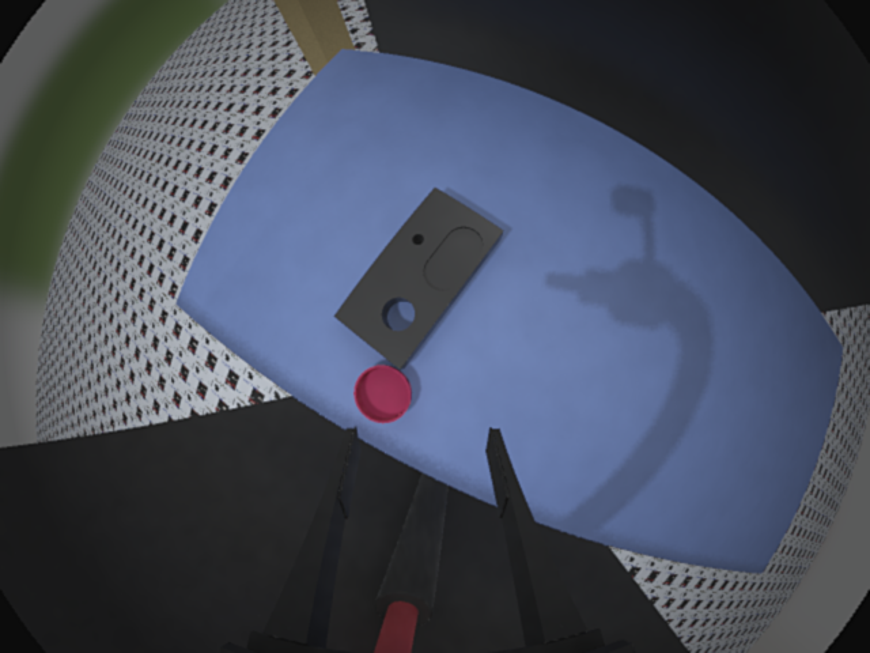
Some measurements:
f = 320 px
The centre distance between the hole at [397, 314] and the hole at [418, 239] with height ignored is 9.5 centimetres.
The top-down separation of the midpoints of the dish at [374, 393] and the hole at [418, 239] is 19.4 centimetres.
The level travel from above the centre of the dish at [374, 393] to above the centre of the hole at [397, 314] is 9.9 centimetres.
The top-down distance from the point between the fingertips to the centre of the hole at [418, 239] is 17.8 centimetres.
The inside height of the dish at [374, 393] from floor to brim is 1.8 centimetres.
